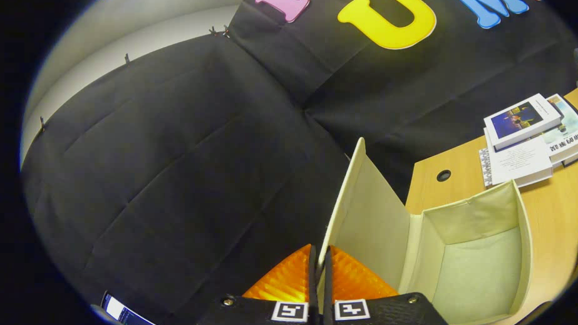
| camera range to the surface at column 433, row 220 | 302 mm |
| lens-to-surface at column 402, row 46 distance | 533 mm |
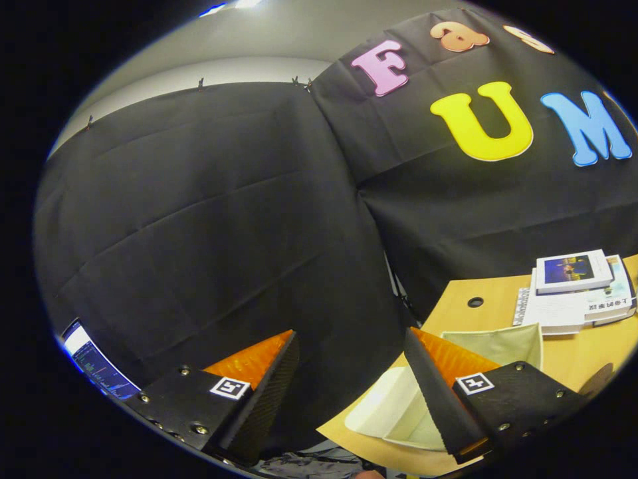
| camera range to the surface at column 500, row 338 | 225 mm |
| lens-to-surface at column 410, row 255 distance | 941 mm |
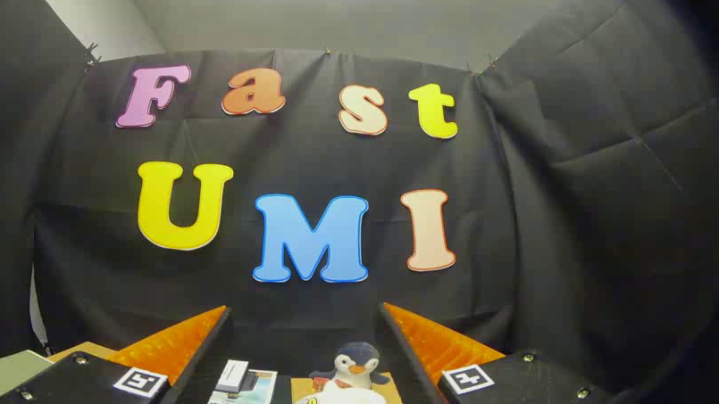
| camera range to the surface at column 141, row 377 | 55 mm |
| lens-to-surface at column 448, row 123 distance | 1123 mm |
